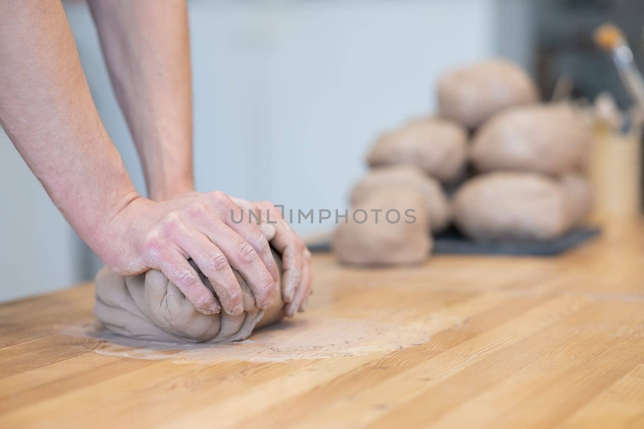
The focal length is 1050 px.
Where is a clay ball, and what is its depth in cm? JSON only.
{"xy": [172, 309], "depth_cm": 93.1}
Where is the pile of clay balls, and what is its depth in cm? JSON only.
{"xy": [476, 166], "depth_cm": 168.2}
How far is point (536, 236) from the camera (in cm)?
155.5
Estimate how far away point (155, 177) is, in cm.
109.5
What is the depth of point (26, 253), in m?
2.219
